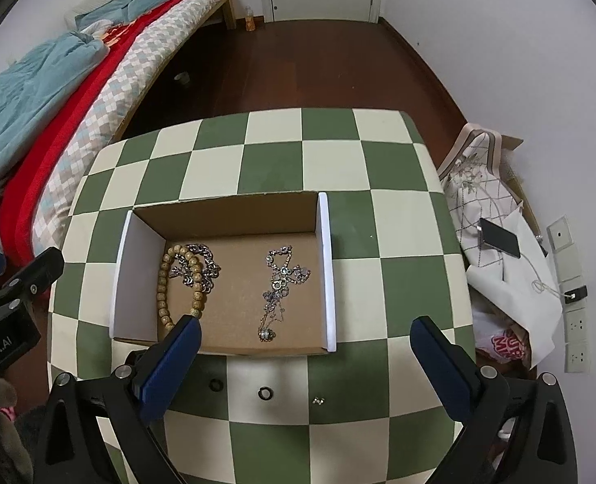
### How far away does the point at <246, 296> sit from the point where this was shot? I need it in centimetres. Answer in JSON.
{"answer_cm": 23.2}

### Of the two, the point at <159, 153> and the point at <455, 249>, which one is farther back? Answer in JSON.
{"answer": "point at <159, 153>"}

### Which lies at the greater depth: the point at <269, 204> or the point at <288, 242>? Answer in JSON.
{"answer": "point at <288, 242>"}

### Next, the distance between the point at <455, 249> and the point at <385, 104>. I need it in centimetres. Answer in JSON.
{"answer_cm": 98.2}

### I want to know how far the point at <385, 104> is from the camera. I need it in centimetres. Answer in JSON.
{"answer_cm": 96.3}

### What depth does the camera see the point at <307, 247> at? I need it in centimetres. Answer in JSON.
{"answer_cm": 24.8}

